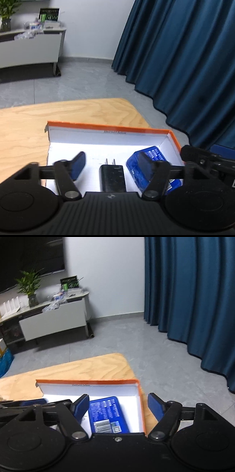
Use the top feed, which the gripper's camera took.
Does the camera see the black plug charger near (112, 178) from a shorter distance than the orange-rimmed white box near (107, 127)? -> Yes.
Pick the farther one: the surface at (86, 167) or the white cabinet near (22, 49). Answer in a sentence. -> That would be the white cabinet near (22, 49).
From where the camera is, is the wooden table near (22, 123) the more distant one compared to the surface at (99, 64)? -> No.
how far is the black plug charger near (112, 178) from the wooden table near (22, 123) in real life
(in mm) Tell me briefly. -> Approximately 198 mm.
